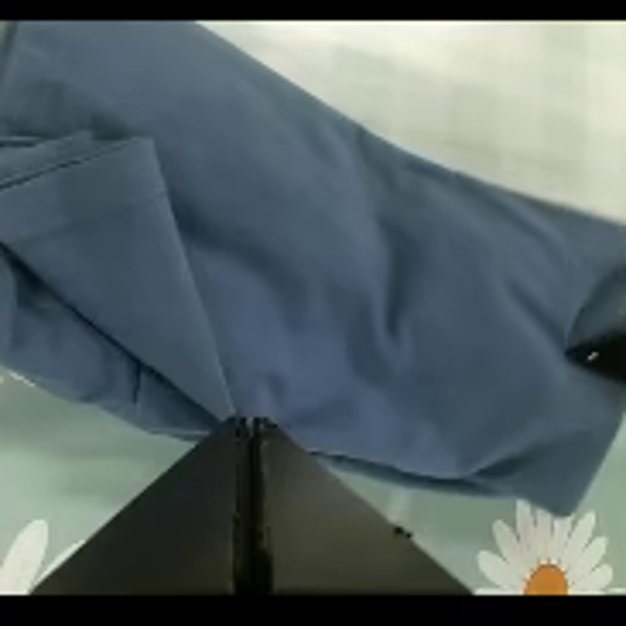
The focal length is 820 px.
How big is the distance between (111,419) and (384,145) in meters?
0.191

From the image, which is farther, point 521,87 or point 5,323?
point 521,87

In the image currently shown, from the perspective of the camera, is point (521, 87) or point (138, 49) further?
point (521, 87)

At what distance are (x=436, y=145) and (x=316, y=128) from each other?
81mm

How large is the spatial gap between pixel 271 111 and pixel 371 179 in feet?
0.204

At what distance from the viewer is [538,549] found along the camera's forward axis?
458 millimetres

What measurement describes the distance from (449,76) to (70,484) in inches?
11.30

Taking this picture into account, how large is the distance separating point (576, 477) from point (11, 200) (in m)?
0.336

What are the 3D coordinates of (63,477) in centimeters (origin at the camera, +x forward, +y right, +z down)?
(31.4, -9.7, 6.4)

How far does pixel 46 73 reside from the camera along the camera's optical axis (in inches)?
12.54

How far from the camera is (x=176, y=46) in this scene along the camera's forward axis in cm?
34.9

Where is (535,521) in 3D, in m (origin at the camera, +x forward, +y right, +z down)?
(0.458, 0.122, 0.115)

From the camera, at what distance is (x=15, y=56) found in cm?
31.4

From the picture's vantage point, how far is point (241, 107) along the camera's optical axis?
0.360 m

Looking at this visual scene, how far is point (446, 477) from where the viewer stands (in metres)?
0.419

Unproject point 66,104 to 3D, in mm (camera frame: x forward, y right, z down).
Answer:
(320, -97, -83)

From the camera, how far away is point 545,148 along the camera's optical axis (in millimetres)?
483

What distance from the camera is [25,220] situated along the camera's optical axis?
30.5 centimetres

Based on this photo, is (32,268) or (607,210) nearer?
(32,268)

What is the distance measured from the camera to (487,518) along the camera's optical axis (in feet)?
1.438

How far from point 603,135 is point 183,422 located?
32.8 cm
